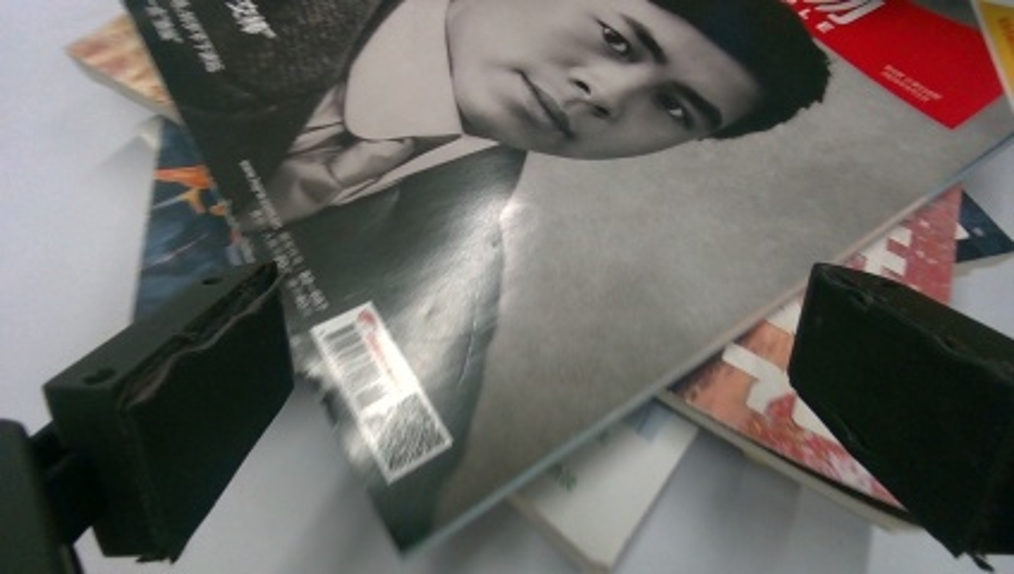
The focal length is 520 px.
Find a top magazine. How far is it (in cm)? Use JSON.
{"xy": [522, 281], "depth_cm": 12.7}
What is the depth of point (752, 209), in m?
0.15
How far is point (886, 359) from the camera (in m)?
0.07
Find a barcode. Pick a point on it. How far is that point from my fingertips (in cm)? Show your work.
Where the fingertips would meet: at (553, 316), depth ≈ 11.2 cm
Barcode: at (402, 431), depth ≈ 10.6 cm
Forward = object depth − fingertip depth = 10.6 − 11.2 = -0.6 cm
Right of the fingertips ≈ -3.1 cm
Down from the fingertips ≈ 2.3 cm
Total distance = √(forward² + right² + down²) = √((-0.6)² + (-3.1)² + 2.3²) = 3.9 cm
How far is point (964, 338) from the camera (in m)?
0.06
